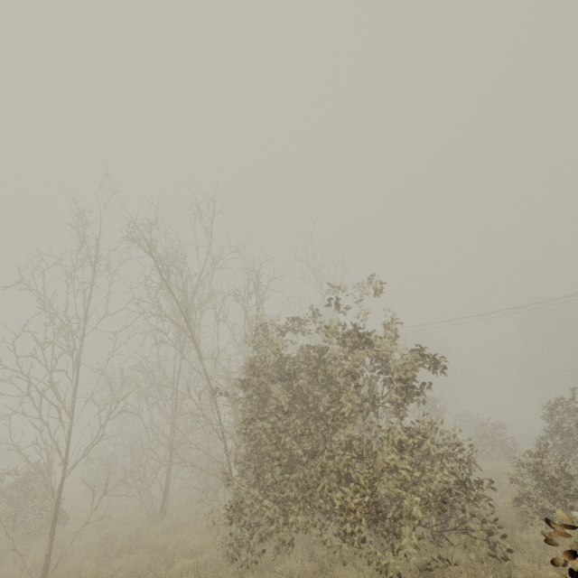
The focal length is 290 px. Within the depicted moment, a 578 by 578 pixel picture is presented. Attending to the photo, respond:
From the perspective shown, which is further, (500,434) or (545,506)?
(500,434)

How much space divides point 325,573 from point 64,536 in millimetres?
8777

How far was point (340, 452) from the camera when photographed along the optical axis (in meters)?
6.08

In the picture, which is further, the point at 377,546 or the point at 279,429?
the point at 377,546

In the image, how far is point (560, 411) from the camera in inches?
444

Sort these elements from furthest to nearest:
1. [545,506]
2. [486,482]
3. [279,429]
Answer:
1. [486,482]
2. [545,506]
3. [279,429]

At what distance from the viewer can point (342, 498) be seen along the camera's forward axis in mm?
5637

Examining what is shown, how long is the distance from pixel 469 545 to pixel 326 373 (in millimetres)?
5645

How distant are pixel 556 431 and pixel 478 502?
8.05 meters

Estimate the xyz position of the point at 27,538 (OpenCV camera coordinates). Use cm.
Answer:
(-956, 913, 1056)

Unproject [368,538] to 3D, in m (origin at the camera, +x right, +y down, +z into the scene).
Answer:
(2.20, 6.95, 8.04)

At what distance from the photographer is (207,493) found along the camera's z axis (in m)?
14.0

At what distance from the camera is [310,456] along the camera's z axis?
7.20 m

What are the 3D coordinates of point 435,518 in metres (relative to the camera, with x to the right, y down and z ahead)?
(3.37, 5.28, 6.63)

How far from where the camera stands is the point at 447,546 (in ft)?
23.5

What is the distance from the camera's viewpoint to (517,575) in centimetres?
567

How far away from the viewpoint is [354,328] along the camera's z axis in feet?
21.0

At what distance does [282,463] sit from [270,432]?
716mm

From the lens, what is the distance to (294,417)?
6512 mm

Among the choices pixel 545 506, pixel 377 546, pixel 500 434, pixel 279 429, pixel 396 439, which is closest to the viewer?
pixel 396 439

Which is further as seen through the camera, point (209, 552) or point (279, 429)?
point (209, 552)

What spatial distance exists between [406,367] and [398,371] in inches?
32.3
